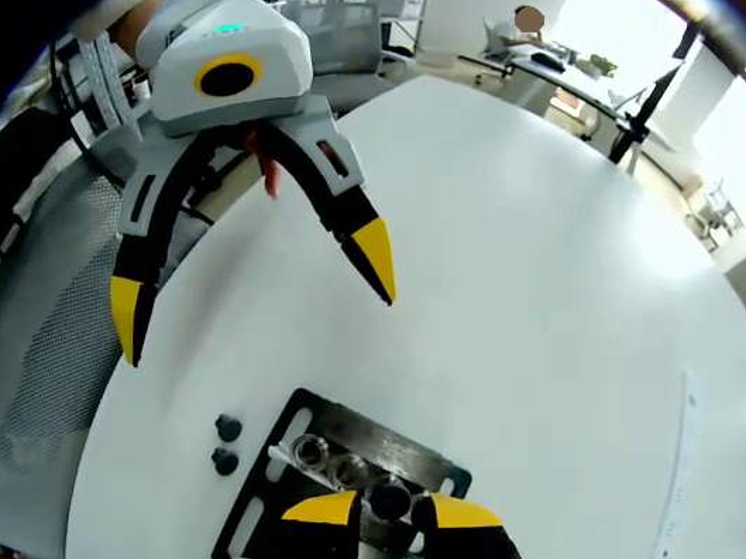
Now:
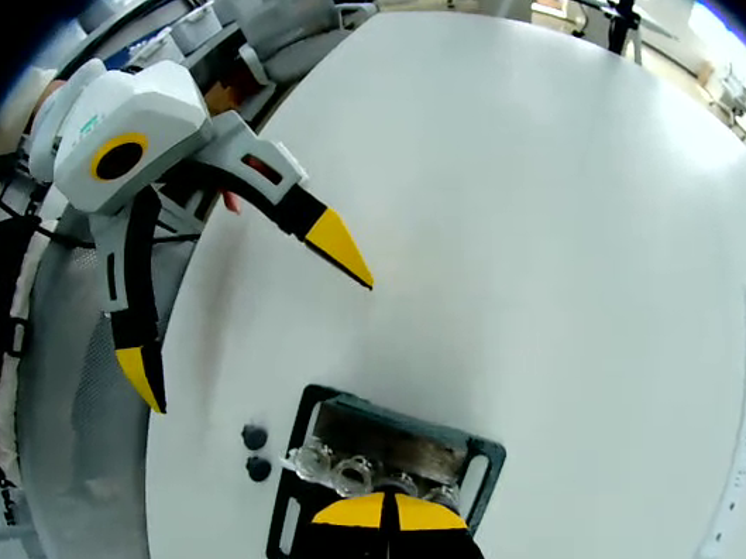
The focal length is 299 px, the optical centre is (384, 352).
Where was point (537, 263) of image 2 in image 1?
[515, 322]
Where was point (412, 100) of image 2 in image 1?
[435, 162]
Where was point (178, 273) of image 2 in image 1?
[184, 248]
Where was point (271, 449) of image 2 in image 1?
[242, 444]
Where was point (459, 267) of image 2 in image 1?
[451, 312]
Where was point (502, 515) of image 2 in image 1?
hidden
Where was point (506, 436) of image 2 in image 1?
[472, 463]
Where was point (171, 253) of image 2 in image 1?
[184, 226]
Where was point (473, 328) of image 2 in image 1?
[456, 365]
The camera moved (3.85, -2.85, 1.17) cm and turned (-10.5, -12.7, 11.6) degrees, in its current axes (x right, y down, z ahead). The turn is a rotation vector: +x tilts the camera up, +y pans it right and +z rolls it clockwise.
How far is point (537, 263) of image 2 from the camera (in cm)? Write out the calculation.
Match in image 1: (515, 322)
Lens distortion: too large to triangulate
Estimated depth ≈ 17.9 cm
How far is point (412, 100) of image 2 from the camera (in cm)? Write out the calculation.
Match in image 1: (435, 162)
Lens distortion: too large to triangulate
Estimated depth ≈ 21.9 cm
